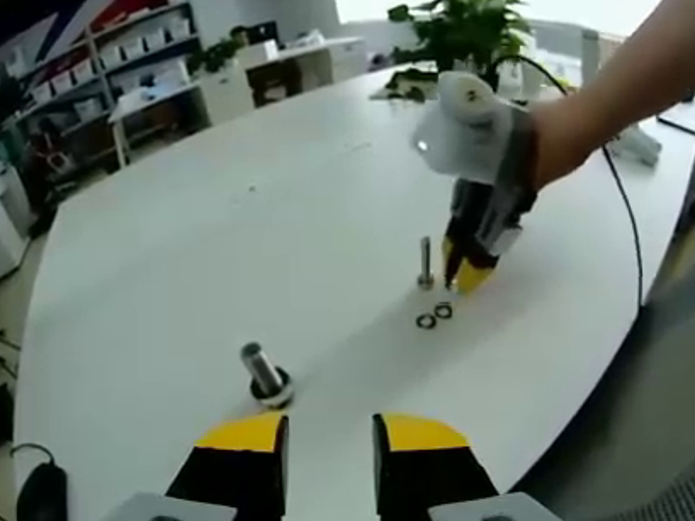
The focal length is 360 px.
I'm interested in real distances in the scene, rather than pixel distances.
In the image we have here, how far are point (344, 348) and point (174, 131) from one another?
4.30 meters

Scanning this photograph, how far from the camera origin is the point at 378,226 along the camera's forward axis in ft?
1.55

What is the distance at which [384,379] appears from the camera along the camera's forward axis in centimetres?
29.7

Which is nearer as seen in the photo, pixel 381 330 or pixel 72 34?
pixel 381 330

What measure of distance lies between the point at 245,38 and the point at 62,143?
9.178ft

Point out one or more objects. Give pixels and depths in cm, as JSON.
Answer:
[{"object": "plant", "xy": [459, 21], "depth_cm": 75.4}, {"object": "stud", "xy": [262, 372], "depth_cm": 26.7}]

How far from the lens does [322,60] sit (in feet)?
9.97

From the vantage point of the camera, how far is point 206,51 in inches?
109.46

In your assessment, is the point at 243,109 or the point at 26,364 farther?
the point at 243,109

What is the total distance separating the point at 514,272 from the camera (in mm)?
368

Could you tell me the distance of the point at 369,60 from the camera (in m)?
3.23

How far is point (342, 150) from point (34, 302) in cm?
67.6

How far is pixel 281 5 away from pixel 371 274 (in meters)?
5.29

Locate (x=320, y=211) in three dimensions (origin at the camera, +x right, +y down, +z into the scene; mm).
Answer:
(-40, -72, 525)

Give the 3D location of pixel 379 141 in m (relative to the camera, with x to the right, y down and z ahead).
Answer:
(0.068, -0.243, 0.707)

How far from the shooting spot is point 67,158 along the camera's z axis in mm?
3311

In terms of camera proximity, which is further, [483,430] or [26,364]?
[26,364]

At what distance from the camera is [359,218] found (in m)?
0.50
